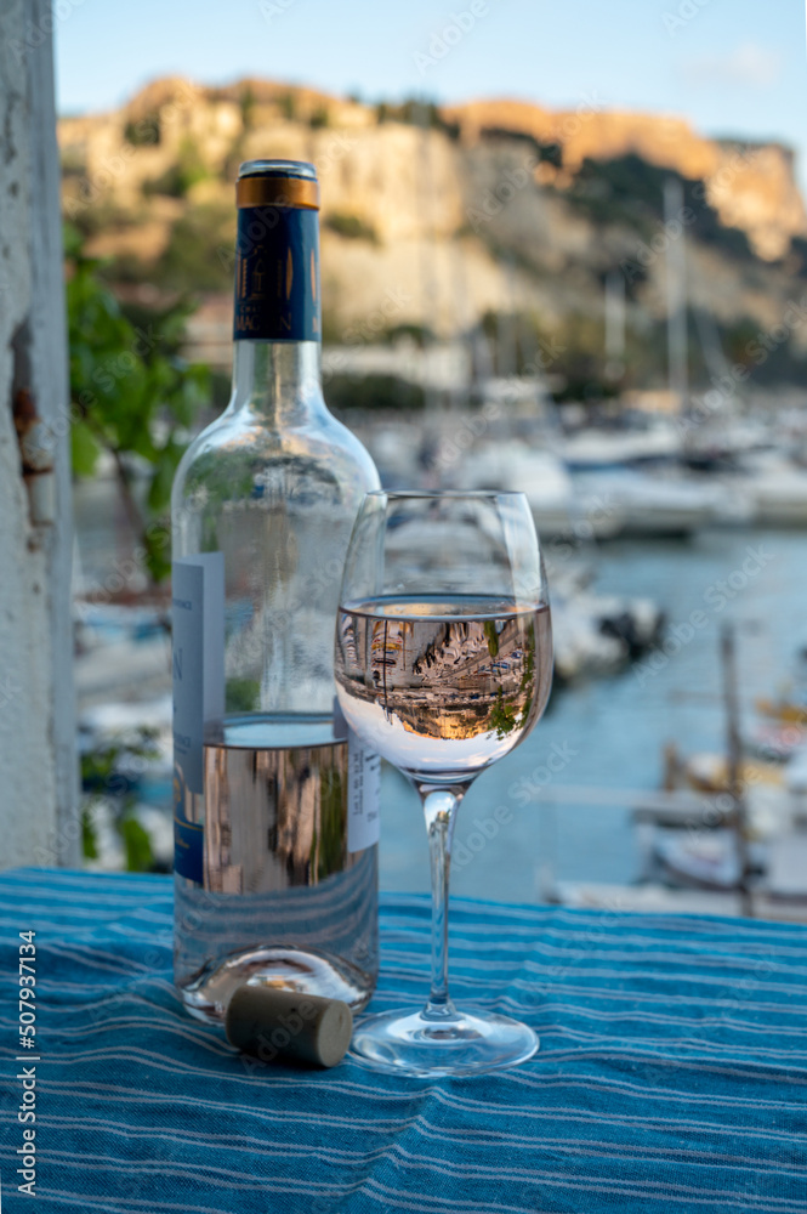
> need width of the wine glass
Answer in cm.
6.8cm
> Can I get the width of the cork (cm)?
2.4cm
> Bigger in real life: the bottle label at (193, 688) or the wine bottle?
the wine bottle
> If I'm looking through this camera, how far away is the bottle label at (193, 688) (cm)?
62.1cm
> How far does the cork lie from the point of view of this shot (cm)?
56.9cm
